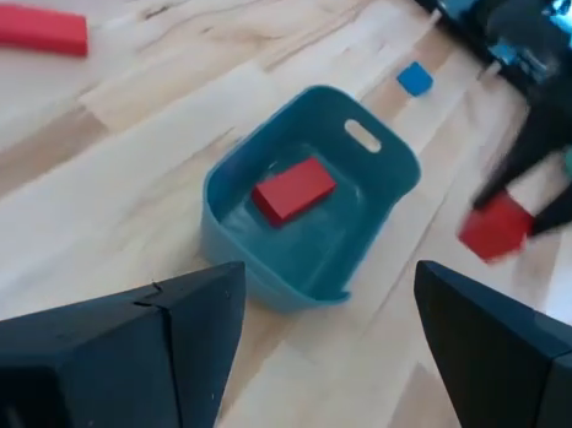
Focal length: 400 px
Would you say the red block @ (293, 189) is left or right of the gripper? Answer: left
How far must the jaws travel forward to reach the level of the red block @ (293, 189)? No need to be exact. Answer: about 18 centimeters
